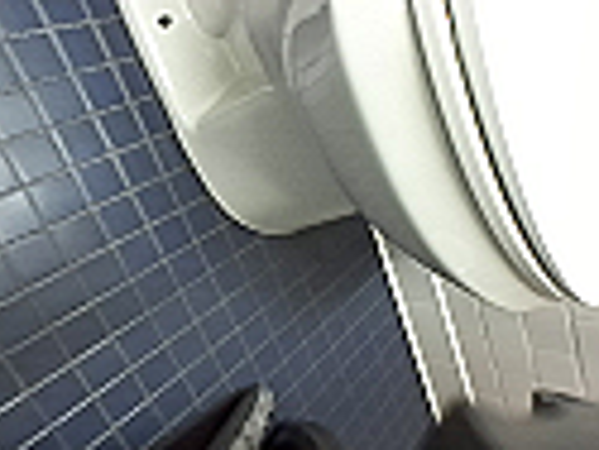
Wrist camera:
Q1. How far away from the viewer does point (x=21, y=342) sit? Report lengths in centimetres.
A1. The depth is 49.1 centimetres.

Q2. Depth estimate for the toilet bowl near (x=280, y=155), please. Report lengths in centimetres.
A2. That's 52.6 centimetres.

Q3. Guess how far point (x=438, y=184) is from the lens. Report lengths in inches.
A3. Maybe 11.9 inches.

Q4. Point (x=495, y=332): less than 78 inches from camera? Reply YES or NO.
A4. YES

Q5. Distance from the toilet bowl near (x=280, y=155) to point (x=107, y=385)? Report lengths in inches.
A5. Around 14.3 inches.

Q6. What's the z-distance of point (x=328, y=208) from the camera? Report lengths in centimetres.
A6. Estimated at 57.3 centimetres.

